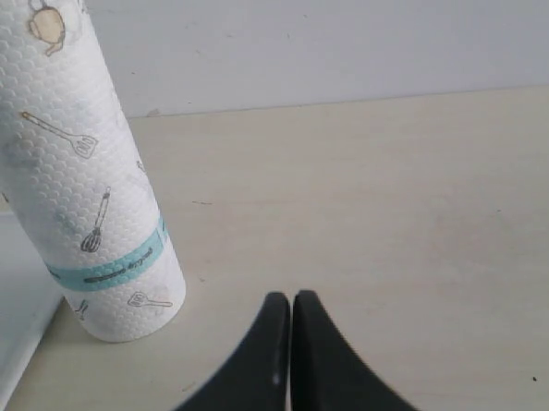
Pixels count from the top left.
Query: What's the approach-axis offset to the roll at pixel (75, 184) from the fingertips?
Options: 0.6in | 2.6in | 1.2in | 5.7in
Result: 5.7in
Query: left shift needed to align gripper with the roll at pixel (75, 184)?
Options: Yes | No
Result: Yes
